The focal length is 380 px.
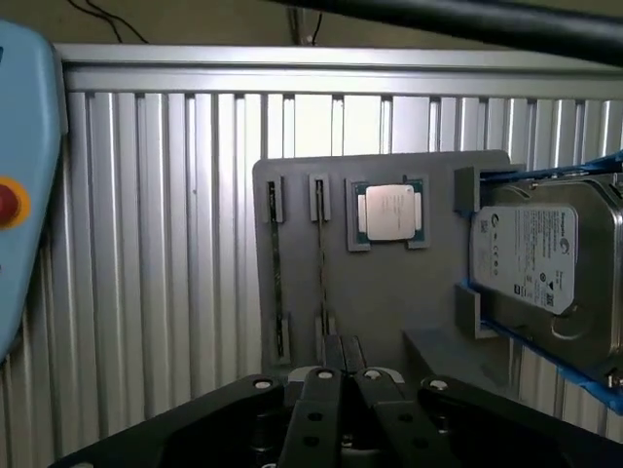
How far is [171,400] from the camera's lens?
0.328 metres

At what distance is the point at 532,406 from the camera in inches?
13.18

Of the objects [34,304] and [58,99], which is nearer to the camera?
[58,99]

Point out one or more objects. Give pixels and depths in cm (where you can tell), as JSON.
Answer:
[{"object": "slatted metal table", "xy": [157, 273], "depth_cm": 31.9}, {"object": "hard drive", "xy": [545, 258], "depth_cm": 21.3}, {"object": "square silver processor", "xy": [386, 211], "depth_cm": 29.5}, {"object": "grey holder", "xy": [389, 302], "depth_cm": 31.5}, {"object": "red button", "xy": [7, 205]}, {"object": "ram", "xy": [320, 258], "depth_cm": 31.0}]

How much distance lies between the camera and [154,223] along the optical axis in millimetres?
315

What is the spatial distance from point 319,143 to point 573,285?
0.655 feet

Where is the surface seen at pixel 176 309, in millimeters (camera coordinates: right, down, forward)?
(-113, 60, 321)

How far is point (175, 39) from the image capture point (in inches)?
43.01

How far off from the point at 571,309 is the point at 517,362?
16.1 cm

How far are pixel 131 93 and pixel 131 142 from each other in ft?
0.129

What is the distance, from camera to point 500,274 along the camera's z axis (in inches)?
10.28

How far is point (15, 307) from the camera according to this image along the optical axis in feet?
0.943

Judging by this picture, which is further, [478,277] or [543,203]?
[478,277]

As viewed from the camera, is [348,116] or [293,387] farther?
[348,116]

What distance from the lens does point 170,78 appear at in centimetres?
30.5

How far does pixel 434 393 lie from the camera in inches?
3.95

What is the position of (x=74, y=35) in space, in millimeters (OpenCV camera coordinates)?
(-683, -586, 1095)

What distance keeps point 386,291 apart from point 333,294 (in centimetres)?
4.4
